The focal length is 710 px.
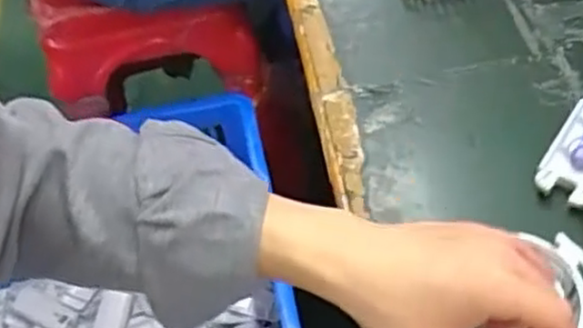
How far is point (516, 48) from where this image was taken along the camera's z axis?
580 millimetres

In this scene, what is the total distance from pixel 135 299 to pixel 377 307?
2.631ft

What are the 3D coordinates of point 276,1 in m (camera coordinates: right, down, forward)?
(-0.017, -0.224, 1.000)

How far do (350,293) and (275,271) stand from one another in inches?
1.85

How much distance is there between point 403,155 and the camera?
0.551 m

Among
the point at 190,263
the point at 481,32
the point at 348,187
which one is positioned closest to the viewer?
the point at 190,263

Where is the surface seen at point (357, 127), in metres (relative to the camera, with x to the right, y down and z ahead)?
(0.053, -0.028, 0.559)

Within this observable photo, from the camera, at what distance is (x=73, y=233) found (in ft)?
1.396

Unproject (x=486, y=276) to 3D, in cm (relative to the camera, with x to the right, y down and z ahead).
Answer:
(10.2, 5.9, 36.4)

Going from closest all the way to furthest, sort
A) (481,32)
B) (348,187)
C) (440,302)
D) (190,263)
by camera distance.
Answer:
(440,302)
(190,263)
(348,187)
(481,32)

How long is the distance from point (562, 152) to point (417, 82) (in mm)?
138

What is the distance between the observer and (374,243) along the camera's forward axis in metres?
0.392

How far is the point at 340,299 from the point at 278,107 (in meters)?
0.760

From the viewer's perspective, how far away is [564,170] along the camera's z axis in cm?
49.1

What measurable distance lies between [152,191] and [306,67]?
0.240 meters

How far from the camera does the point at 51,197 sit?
41.9cm

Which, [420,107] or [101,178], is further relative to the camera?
[420,107]

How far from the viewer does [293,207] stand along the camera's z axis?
0.417 meters

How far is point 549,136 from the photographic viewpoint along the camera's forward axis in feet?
1.735

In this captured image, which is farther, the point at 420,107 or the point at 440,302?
the point at 420,107

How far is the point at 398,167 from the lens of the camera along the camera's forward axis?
54.7cm

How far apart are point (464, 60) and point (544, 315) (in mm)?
278

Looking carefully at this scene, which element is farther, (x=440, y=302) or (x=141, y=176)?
(x=141, y=176)
